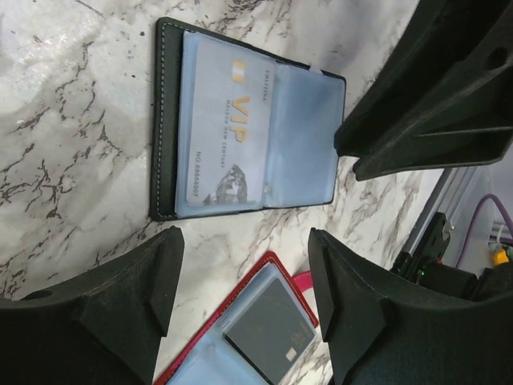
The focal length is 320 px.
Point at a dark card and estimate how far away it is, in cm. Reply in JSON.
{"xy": [271, 333], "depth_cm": 23.2}
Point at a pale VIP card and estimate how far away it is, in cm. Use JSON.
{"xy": [234, 82], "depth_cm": 17.8}
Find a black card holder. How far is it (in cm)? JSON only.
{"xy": [171, 30], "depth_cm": 15.5}
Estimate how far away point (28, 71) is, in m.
0.13
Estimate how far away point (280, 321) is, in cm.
23.6
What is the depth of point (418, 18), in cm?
16.5
